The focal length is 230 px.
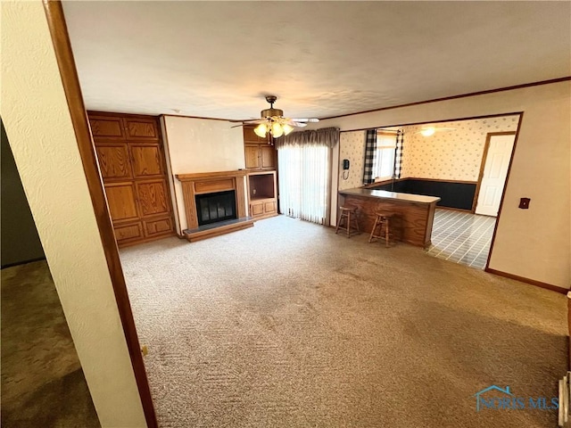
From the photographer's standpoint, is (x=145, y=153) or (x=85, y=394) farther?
(x=145, y=153)

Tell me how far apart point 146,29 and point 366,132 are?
4.66 metres

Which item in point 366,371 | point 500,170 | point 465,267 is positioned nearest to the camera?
point 366,371

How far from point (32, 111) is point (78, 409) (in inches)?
47.5

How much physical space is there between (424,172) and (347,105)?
4.52 m

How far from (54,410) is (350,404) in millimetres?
1646

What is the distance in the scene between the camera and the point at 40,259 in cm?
115

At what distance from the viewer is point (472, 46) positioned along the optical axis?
5.39 ft

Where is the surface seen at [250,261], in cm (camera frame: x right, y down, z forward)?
(-57, 77, 373)

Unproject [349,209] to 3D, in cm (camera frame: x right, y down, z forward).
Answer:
(129, -8, 466)

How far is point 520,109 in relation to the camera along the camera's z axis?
2746 millimetres

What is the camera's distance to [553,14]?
4.13 ft

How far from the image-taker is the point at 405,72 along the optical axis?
7.11 ft

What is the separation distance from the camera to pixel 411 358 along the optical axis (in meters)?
1.96

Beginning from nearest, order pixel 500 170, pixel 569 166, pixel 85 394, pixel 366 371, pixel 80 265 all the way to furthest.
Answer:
pixel 80 265, pixel 85 394, pixel 366 371, pixel 569 166, pixel 500 170

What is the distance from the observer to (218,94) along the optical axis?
2799mm

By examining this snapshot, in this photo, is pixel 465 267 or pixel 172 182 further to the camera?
pixel 172 182

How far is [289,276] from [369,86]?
257cm

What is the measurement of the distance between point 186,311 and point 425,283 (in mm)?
2975

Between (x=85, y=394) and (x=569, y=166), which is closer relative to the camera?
(x=85, y=394)

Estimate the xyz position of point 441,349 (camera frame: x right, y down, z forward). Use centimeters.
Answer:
(137, 120, 203)

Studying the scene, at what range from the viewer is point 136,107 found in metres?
3.54

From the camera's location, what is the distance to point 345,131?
4668 millimetres
